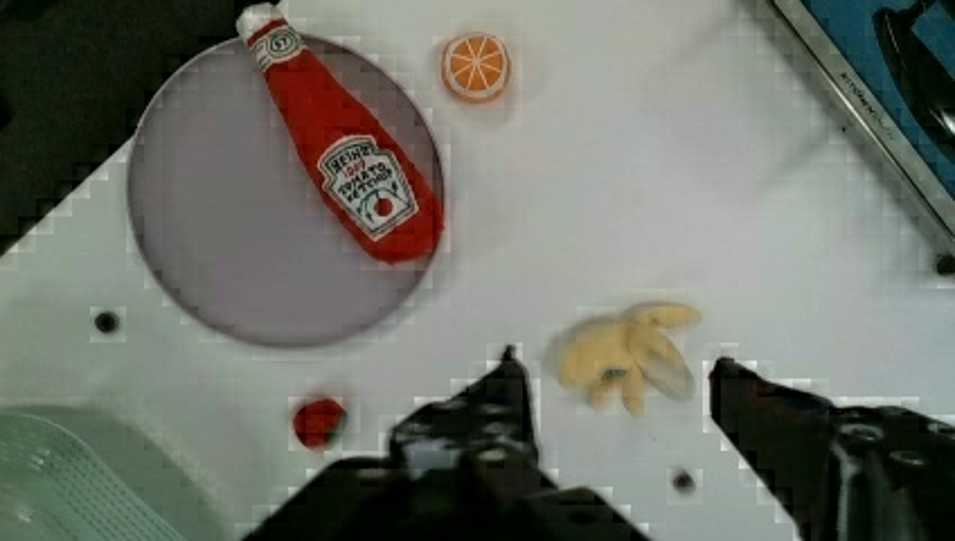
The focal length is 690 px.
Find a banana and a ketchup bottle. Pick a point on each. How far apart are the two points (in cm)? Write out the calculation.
Banana: pixel (625, 352), depth: about 56.2 cm
Ketchup bottle: pixel (343, 158), depth: about 51.2 cm
Difference in the image plane: about 26.4 cm
Depth difference = 56.2 - 51.2 = 5.0 cm
Straight-line distance = sqrt(difference in the image plane^2 + depth difference^2) = sqrt(26.4^2 + 5.0^2) = 26.9 cm
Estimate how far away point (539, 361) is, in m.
0.570
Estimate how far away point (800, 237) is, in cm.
57.3
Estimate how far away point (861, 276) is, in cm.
57.1
